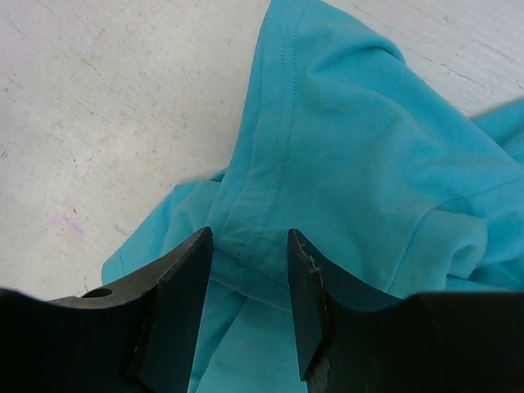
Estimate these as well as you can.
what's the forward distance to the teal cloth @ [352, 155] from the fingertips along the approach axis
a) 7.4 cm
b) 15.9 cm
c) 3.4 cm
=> c) 3.4 cm
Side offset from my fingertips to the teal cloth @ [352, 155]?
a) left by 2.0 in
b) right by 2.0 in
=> b) right by 2.0 in
